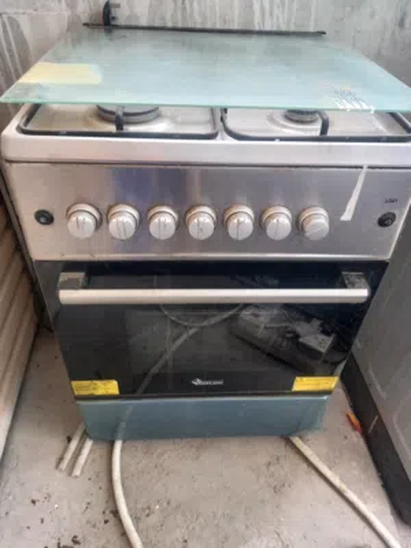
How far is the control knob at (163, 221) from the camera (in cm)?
59.6
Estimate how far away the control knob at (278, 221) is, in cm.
60.7
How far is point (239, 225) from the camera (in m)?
0.588
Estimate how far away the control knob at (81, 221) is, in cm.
58.9
